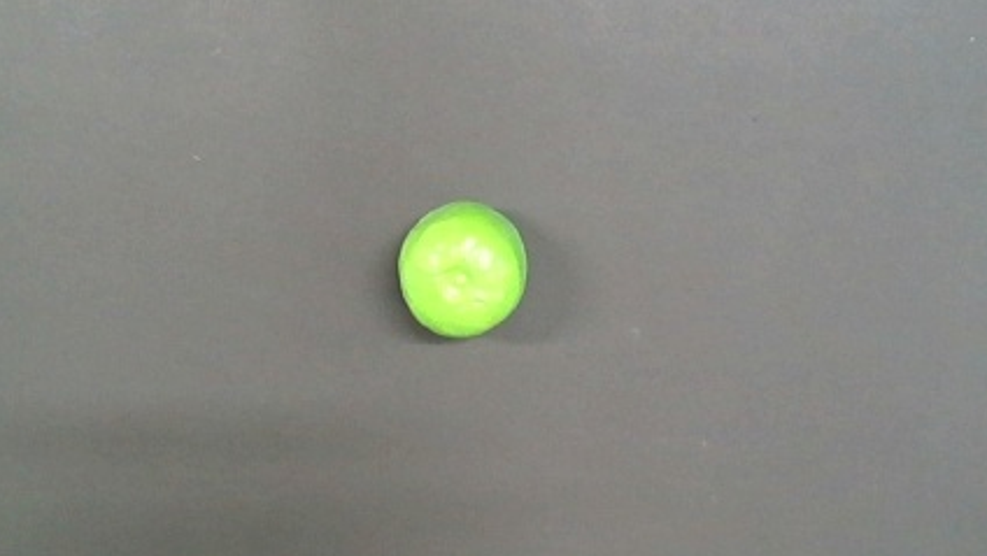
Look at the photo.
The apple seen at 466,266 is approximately 7cm in width.
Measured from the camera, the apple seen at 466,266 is 50cm away.
